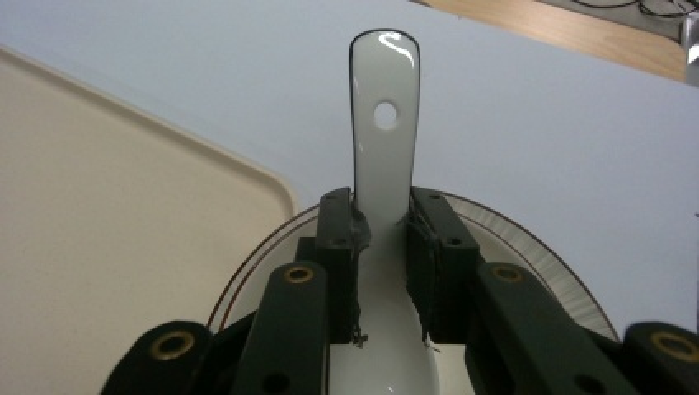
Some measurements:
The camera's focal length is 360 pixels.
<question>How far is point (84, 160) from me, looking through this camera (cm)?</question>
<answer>Approximately 23.3 centimetres.</answer>
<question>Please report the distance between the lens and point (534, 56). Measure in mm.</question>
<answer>The camera is 294 millimetres from point (534, 56).</answer>
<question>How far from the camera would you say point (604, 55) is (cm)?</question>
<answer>32.6 centimetres or so.</answer>
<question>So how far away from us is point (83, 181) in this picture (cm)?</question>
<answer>Estimated at 22.5 centimetres.</answer>
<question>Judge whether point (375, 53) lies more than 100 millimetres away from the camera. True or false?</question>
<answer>False</answer>
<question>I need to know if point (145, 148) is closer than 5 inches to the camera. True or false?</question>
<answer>False</answer>
